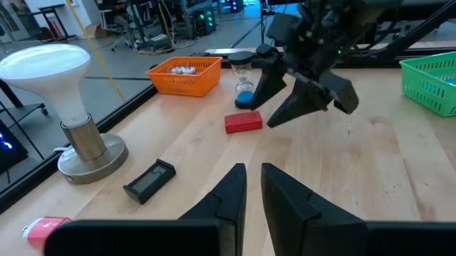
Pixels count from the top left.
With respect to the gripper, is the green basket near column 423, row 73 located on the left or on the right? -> right
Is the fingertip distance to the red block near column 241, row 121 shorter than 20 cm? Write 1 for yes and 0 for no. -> 0
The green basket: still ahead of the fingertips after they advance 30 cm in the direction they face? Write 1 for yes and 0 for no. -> 0
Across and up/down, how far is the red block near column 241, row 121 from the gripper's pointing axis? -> 0.7 cm to the right; 6.2 cm down
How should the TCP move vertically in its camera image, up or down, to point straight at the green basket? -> up
